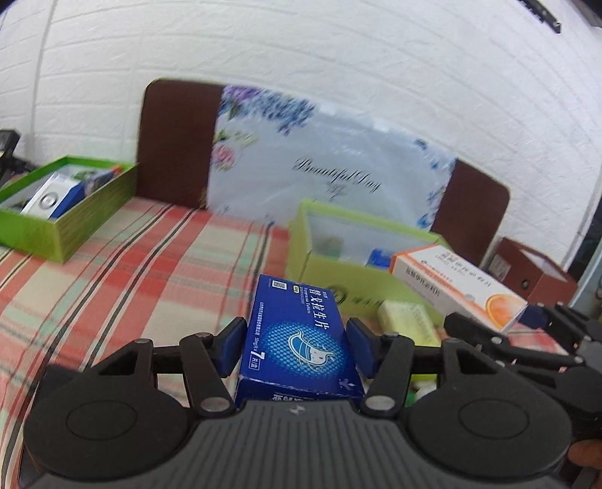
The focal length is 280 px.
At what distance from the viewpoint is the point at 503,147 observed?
50.9 cm

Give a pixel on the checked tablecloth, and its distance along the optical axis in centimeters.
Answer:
(124, 278), 32.5 centimeters

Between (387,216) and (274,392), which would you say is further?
(387,216)

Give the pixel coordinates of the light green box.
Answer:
(338, 289)

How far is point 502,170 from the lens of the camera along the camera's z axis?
539 millimetres

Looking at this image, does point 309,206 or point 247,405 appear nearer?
point 247,405

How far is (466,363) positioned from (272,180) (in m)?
0.497

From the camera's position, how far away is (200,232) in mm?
470

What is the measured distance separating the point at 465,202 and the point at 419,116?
0.753 feet

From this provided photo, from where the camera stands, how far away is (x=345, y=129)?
0.484 metres

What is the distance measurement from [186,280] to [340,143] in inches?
14.36

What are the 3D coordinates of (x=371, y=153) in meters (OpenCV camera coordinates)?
(0.146, -0.196, 0.506)

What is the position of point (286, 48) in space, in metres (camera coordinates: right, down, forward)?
(-0.019, -0.384, 0.420)

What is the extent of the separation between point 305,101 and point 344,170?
0.154m

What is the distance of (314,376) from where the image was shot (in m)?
0.106

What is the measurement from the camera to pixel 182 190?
1.749 feet

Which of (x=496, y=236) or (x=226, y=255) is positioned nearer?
(x=226, y=255)

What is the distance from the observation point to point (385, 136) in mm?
491

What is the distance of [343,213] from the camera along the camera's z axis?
47.0 centimetres

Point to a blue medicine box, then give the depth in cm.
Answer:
[301,334], 13.3 cm
